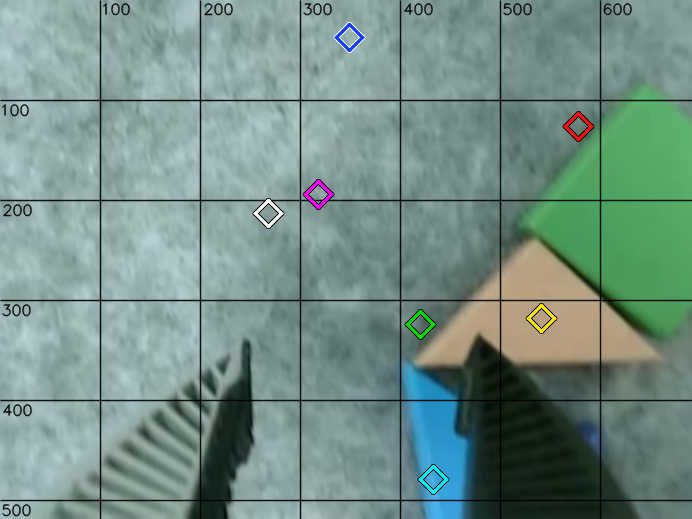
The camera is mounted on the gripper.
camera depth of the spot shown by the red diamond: 13.9cm
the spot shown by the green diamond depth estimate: 13.9cm
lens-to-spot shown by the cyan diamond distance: 13.3cm
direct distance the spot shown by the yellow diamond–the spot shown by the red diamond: 4.1cm
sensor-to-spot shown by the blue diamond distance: 13.6cm
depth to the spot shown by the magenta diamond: 13.7cm
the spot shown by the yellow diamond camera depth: 13.0cm
